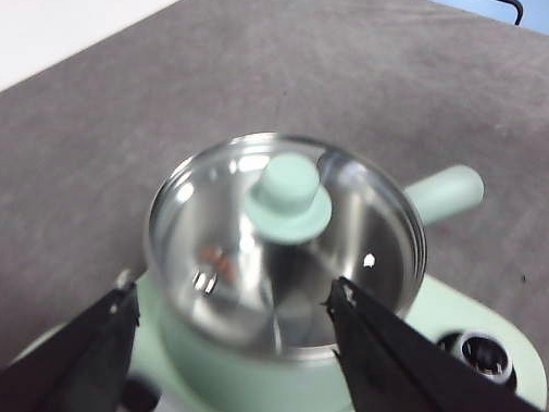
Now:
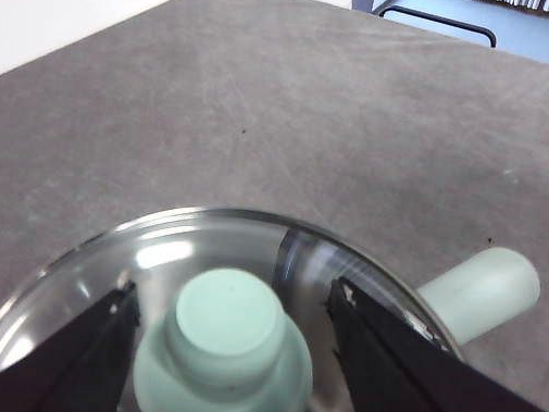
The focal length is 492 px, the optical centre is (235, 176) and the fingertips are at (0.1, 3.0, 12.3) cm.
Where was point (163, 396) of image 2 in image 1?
[260, 212]
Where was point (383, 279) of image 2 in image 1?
[377, 176]
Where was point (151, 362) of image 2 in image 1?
[251, 200]
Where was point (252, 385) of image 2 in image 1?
[301, 206]
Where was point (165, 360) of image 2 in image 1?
[260, 198]
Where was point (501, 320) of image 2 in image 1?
[454, 210]
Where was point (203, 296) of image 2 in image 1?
[279, 165]
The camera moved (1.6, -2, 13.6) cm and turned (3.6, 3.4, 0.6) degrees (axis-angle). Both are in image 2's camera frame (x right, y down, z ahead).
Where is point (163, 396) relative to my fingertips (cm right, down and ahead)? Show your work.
Match in image 1: (260, 212)
Lens distortion: small
Without the rotation = (260, 212) rotated by (-3.6, -3.4, -0.6) degrees = (231, 243)
Shift in y = 243 - 396 = -153 px
Pixels from centre = 243 - 176 = 67 px
Depth = (focal length * move down - pixels from centre * move ahead) / shift = (492 * (-2) - 67 * 13.6) / (-153) = (-984 - 911.2) / (-153) = -1895.2 / (-153) = 12.4 cm
Right of the camera = (x - centre x) * depth / focal length = (163 - 235) * 12.4 / 492 = -1.8 cm
Down from the camera = (y - centre y) * depth / focal length = (396 - 176) * 12.4 / 492 = 5.5 cm
From the fingertips = (right, down, depth) - fingertips = (-1.8, 5.5, 12.4) - (0.1, 3.0, 12.3) = (-1.9, 2.5, 0.1) cm
Between the fingers? no
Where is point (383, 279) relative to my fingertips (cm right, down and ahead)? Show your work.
Match in image 1: (377, 176)
Lens distortion: small
Without the rotation = (377, 176) rotated by (-3.6, -3.4, -0.6) degrees = (346, 205)
Shift in y = 205 - 279 = -74 px
Pixels from centre = 205 - 176 = 29 px
Depth = (focal length * move down - pixels from centre * move ahead) / shift = (492 * (-2) - 29 * 13.6) / (-74) = (-984 - 394.4) / (-74) = -1378.4 / (-74) = 18.6 cm
Right of the camera = (x - centre x) * depth / focal length = (383 - 235) * 18.6 / 492 = 5.6 cm
Down from the camera = (y - centre y) * depth / focal length = (279 - 176) * 18.6 / 492 = 3.9 cm
From the fingertips = (right, down, depth) - fingertips = (5.6, 3.9, 18.6) - (0.1, 3.0, 12.3) = (5.5, 0.9, 6.3) cm
Between the fingers? no
